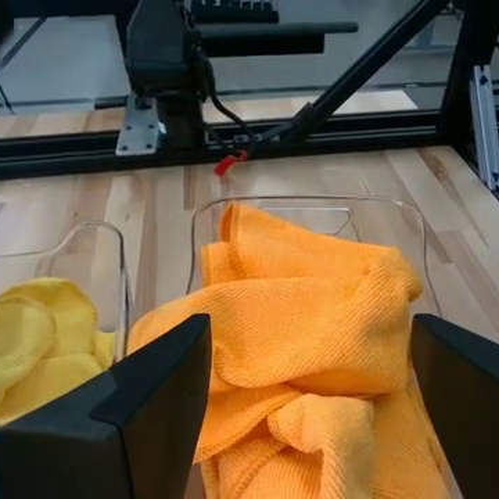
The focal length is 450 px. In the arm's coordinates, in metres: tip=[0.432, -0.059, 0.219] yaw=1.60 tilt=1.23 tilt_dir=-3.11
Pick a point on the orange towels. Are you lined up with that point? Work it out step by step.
Orange towels: pixel (304, 326)
Spot straight below the gripper: below the image
Offset right in the image ≈ 0.007 m
Offset up in the image ≈ 0.092 m
Image right, in the arm's axes = (cos(yaw), sin(yaw)) = (cos(1.60), sin(1.60)) = (-0.029, 1.000)
Image up, in the arm's axes = (-sin(yaw), cos(yaw)) = (-1.000, -0.029)
Move = offset right × image right + offset up × image up = 0.007 × (-0.029, 1.000) + 0.092 × (-1.000, -0.029) = (-0.092, 0.004) m
New position = tip + move = (0.432, -0.059) + (-0.092, 0.004) = (0.340, -0.055) m
Length of the move = √((-0.092)² + 0.004²) = 0.092 m
Lined up (within 0.02 m)? 0.092 ≥ 0.02, so no
